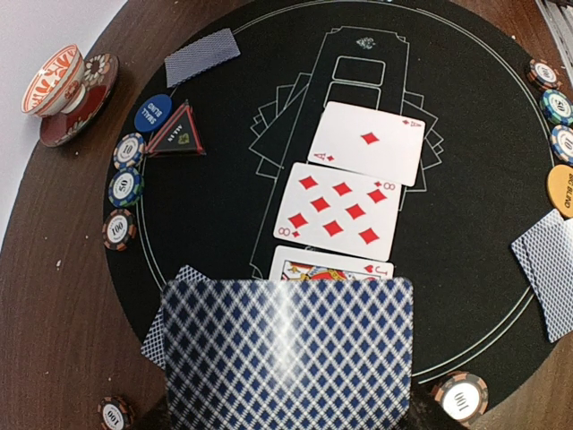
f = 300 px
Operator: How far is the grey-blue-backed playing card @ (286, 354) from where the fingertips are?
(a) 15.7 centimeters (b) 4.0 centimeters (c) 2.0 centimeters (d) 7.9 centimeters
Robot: b
